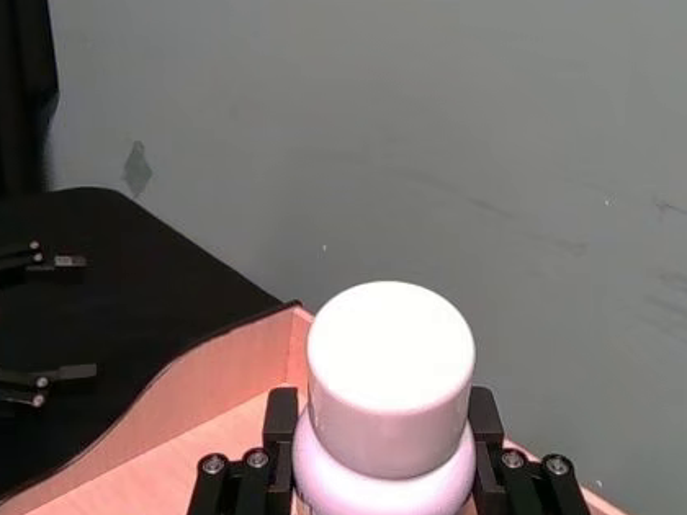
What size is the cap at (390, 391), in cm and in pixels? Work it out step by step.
Actual size ~ 4.0 cm
Edges: (390, 282), (390, 478)
Size in the image = 478 - 282 = 196 px
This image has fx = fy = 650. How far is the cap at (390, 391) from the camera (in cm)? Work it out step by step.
Depth = focal length * actual size / size in the image = 650 * 4.0 / 196 = 13.3 cm
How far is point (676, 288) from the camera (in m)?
0.391
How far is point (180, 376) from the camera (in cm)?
33.6
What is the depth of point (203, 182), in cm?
72.8
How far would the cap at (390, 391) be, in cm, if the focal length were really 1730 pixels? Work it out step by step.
Depth = focal length * actual size / size in the image = 1730 * 4.0 / 196 = 35.3 cm
